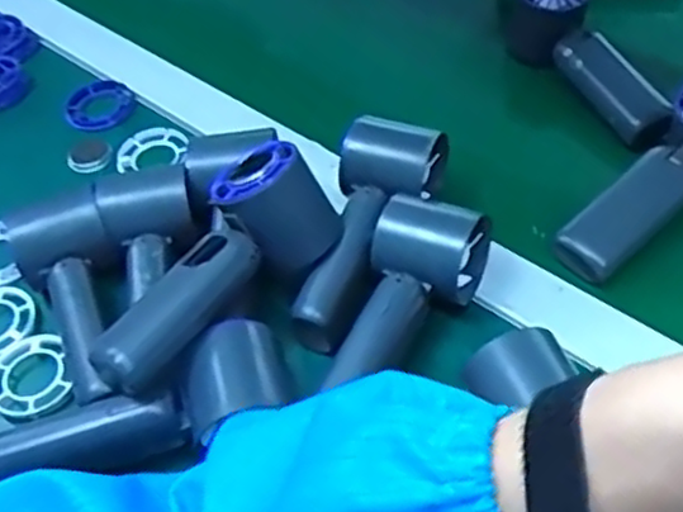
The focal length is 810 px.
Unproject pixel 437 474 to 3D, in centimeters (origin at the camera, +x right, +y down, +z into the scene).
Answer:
(2.7, 6.1, 22.6)

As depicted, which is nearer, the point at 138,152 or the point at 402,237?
the point at 402,237

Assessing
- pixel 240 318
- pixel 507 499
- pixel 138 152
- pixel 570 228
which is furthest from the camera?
pixel 138 152

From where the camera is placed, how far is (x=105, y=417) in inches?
15.63

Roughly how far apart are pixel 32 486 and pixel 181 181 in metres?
0.23

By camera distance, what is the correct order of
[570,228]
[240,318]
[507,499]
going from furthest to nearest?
[570,228] > [240,318] > [507,499]

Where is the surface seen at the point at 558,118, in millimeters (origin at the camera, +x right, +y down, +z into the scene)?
(165, -105, 613)

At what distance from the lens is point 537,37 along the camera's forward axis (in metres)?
0.59

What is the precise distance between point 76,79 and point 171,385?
0.31m

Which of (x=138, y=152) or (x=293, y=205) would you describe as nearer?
(x=293, y=205)

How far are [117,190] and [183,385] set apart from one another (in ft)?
0.47

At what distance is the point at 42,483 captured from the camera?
0.31 meters

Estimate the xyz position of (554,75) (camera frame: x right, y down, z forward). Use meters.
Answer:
(0.160, -0.136, 0.606)

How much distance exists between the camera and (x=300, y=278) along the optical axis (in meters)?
0.44

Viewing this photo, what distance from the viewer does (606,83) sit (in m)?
0.55

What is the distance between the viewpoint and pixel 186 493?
11.45 inches

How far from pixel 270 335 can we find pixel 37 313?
147mm

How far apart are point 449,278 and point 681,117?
0.18 meters

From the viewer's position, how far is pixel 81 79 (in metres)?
0.61

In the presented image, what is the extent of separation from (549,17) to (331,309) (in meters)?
0.29

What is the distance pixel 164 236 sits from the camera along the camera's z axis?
0.48 meters

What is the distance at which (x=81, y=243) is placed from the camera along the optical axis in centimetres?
48.2

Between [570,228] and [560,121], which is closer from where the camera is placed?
[570,228]
